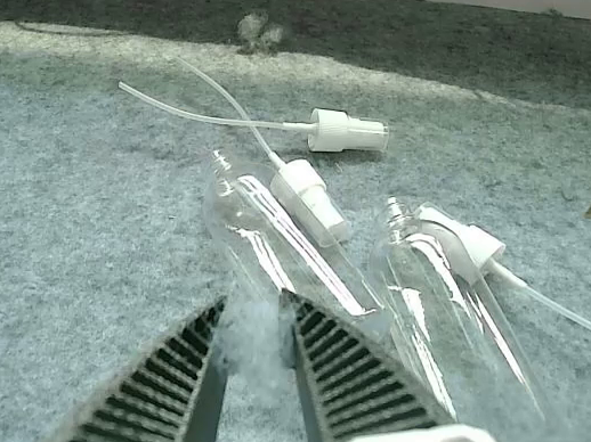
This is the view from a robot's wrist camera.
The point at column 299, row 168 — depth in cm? 24.7cm
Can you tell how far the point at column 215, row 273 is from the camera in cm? 22.7cm
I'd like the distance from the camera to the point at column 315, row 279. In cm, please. 23.1cm
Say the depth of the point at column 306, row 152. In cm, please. 28.7cm
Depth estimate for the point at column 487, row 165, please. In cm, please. 29.7cm
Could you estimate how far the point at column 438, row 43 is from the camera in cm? 37.9cm
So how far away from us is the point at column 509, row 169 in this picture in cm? 29.7cm
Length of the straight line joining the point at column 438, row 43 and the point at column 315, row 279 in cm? 23.3cm
